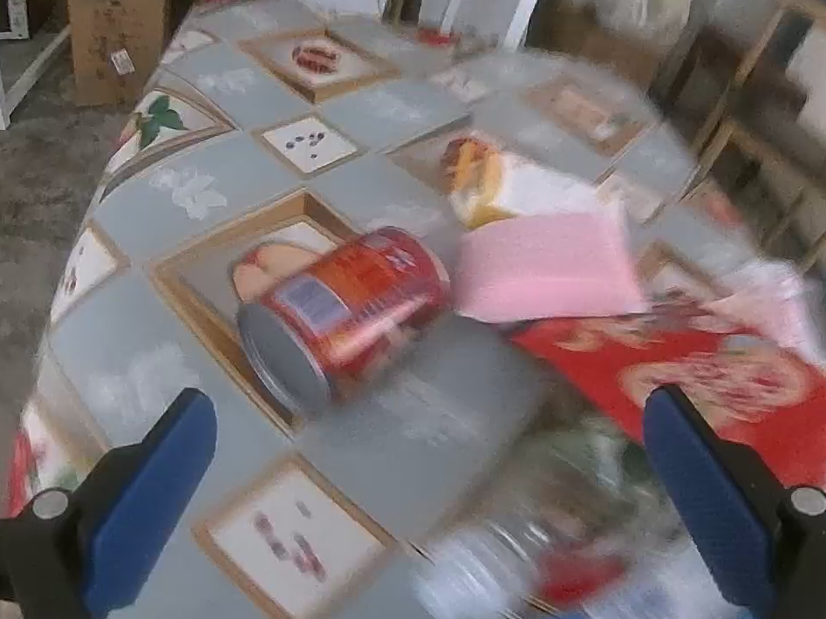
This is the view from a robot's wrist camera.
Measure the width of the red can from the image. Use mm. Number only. 58
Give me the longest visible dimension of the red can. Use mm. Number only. 106
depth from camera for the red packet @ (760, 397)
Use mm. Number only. 218
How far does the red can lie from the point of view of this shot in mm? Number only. 224
